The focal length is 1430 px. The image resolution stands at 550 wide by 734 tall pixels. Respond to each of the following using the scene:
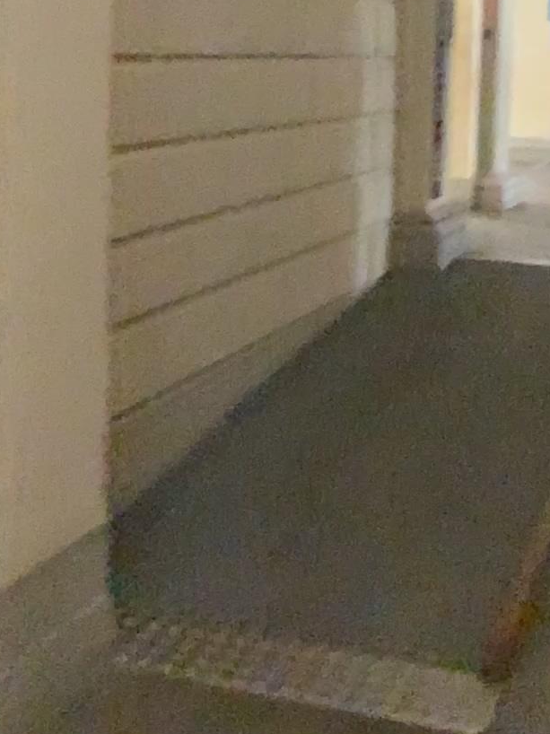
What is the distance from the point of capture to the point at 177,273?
4.71 metres

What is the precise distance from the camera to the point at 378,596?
3.97m

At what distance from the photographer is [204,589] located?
13.1 feet

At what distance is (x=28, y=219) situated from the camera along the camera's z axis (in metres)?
3.13

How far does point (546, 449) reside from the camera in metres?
5.10

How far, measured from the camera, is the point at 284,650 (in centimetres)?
366

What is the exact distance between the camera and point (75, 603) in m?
3.52
